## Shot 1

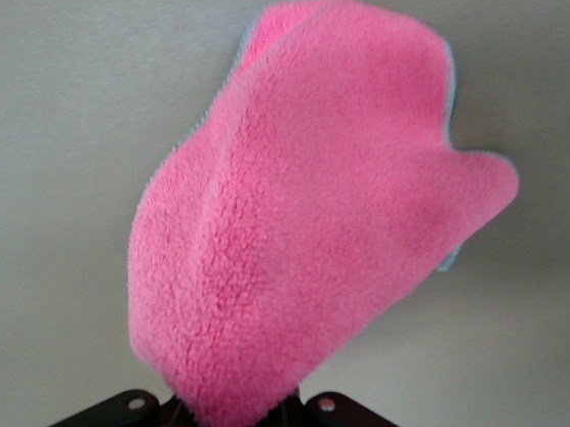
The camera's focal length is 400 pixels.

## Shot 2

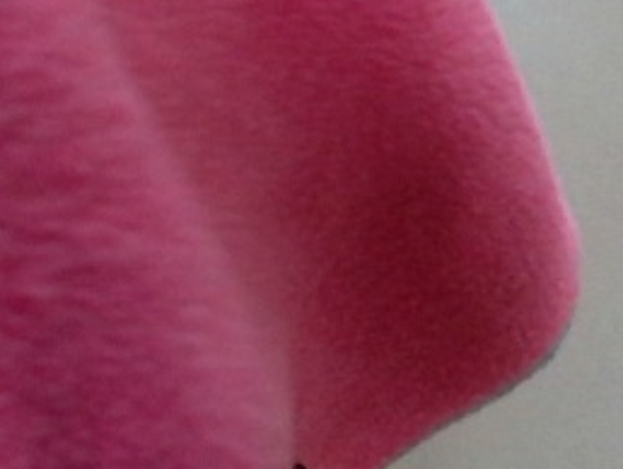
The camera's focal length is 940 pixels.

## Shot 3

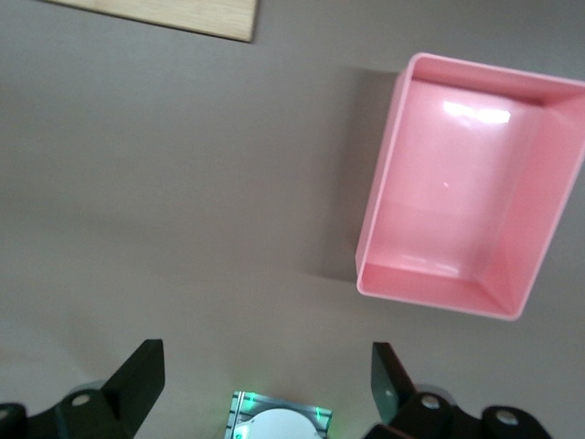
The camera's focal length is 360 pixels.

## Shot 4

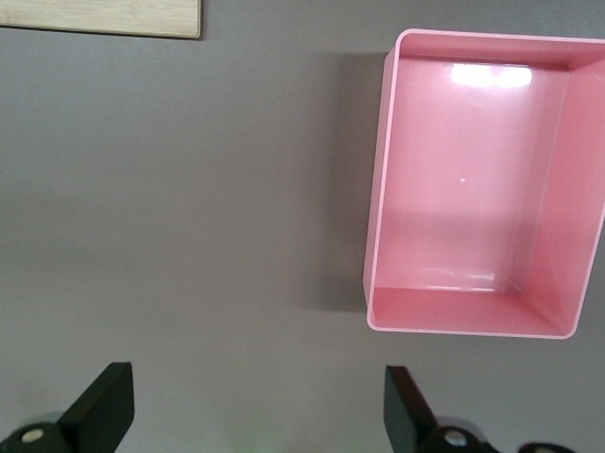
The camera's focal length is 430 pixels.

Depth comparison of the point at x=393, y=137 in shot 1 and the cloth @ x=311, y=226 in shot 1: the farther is the point at x=393, y=137 in shot 1.
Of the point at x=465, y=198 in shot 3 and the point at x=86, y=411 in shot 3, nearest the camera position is the point at x=86, y=411 in shot 3.
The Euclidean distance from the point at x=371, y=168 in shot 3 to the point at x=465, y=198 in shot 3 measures 15.9cm.
